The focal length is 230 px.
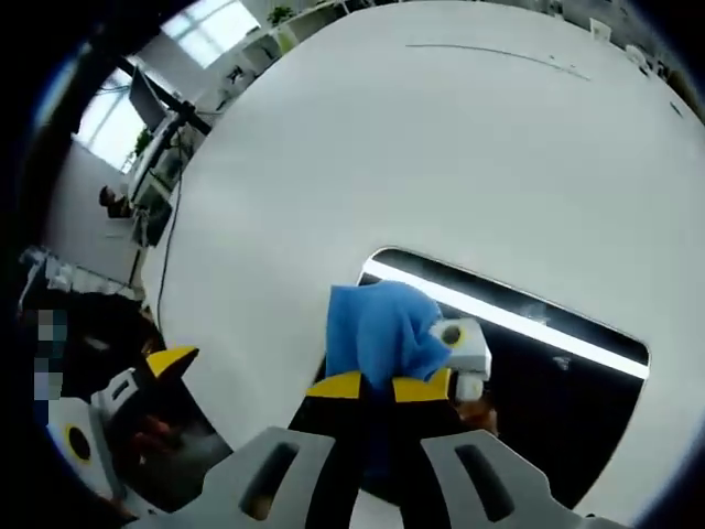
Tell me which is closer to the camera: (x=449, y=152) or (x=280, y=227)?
(x=449, y=152)

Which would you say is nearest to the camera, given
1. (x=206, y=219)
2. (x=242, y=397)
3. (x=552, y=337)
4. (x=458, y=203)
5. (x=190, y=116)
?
(x=552, y=337)

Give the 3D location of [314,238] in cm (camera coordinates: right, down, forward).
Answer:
(-3.9, -2.4, 18.4)

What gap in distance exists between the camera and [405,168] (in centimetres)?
17.2

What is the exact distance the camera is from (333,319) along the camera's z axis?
0.128 m

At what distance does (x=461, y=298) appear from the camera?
12.7 centimetres

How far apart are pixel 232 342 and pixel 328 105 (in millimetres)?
294

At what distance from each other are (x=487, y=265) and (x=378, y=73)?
0.287 m

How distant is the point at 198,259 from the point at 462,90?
37.4cm

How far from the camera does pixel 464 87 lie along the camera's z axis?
0.584ft

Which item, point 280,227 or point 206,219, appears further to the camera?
point 206,219

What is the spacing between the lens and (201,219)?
28.1cm

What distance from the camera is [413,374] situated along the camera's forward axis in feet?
0.337

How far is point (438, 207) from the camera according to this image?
0.504 ft

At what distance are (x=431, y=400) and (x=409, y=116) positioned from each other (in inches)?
9.00

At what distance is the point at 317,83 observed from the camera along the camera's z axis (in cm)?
28.0

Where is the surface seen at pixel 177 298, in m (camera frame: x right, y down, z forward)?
(-0.267, 0.043, 0.255)
